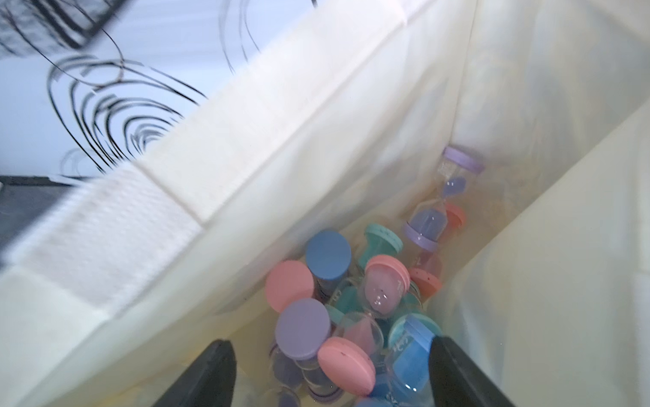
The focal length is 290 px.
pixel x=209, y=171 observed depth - 10.2 cm
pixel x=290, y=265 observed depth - 27.0 cm
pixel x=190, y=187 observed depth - 10.0 cm
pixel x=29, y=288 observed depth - 8.4 cm
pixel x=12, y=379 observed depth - 8.7 cm
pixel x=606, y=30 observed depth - 12.0 cm
